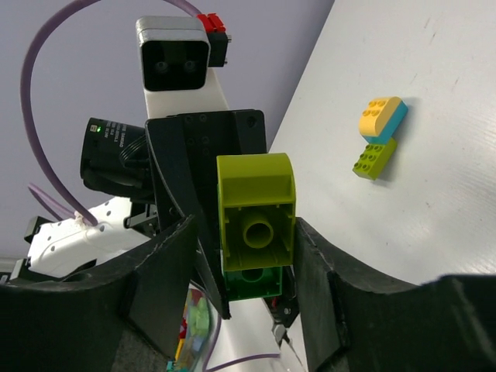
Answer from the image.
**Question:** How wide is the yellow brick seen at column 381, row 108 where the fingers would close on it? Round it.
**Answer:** The width of the yellow brick seen at column 381, row 108 is 3cm.

